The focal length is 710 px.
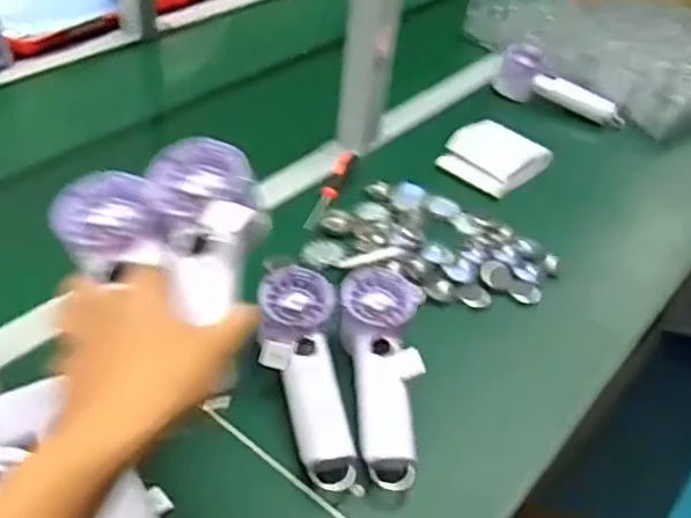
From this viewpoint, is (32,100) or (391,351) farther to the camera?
(32,100)

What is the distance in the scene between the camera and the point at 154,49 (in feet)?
3.666

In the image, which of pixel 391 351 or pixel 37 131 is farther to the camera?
pixel 37 131

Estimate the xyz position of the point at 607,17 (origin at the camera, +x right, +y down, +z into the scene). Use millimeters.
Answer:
(422, -389, 1156)

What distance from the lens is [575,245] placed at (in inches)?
35.47

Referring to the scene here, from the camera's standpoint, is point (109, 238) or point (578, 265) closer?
point (109, 238)

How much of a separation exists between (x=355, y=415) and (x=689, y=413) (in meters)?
1.334

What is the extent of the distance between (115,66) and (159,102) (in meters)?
0.082

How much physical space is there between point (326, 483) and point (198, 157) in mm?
258

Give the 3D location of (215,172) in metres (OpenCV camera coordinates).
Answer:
(-0.088, -0.059, 0.487)

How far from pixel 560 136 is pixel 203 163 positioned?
678mm

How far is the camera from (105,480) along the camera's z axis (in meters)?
0.329

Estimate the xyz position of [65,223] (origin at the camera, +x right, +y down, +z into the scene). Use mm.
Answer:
(-191, -24, 489)

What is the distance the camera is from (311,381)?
58.5cm

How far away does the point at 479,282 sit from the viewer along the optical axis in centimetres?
73.1

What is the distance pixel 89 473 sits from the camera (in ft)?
1.055

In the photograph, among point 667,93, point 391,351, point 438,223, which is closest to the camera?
point 391,351

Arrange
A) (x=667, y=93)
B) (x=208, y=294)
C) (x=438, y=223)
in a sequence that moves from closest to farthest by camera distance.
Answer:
(x=208, y=294) → (x=438, y=223) → (x=667, y=93)

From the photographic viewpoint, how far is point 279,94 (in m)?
1.133

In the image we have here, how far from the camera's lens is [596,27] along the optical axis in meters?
1.141

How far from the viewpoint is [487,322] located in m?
0.704

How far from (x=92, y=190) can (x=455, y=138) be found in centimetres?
54.2

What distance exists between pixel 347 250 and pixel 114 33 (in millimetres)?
593
